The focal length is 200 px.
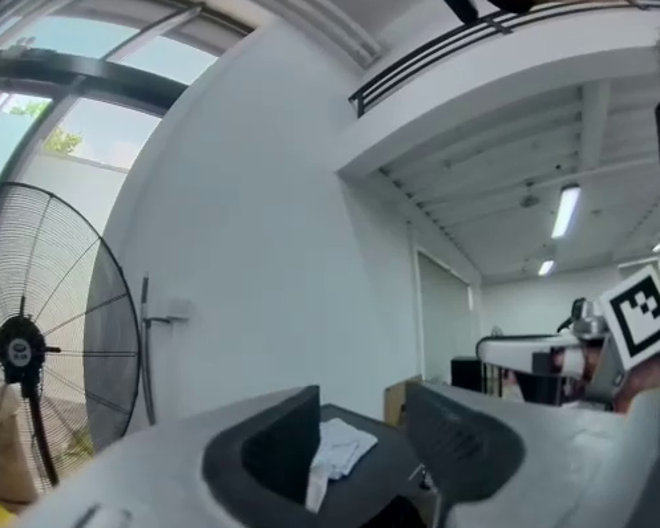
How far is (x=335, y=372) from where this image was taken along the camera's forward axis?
44.24 inches

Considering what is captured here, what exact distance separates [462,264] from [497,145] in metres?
2.760

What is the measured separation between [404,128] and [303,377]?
63.69 inches

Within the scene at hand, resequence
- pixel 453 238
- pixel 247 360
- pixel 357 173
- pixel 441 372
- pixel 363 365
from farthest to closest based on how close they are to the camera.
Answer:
pixel 453 238
pixel 441 372
pixel 357 173
pixel 363 365
pixel 247 360

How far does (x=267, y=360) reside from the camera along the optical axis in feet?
2.948

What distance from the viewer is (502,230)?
237.0 cm

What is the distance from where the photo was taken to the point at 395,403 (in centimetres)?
130.5

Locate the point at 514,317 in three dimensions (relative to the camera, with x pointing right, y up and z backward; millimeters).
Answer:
(4533, -1241, -3599)

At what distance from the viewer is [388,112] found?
48.41 inches

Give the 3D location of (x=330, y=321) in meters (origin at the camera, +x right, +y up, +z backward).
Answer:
(-0.004, -0.353, -1.193)

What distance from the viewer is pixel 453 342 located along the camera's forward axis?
277.1cm

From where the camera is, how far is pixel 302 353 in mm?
1024

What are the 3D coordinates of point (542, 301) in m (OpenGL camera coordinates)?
(5.047, -0.776, -3.168)

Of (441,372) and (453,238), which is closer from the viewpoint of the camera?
(441,372)

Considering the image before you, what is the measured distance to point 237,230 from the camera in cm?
96.2

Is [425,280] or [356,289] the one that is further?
[425,280]

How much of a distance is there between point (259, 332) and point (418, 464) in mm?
832

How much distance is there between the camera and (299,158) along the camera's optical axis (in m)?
1.322

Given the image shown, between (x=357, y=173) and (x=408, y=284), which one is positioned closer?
(x=357, y=173)

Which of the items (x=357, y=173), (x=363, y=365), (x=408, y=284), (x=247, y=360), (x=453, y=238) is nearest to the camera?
(x=247, y=360)

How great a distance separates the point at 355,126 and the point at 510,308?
5.347 m

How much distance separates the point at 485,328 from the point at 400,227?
4.288 m

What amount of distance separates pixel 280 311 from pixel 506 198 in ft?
8.579
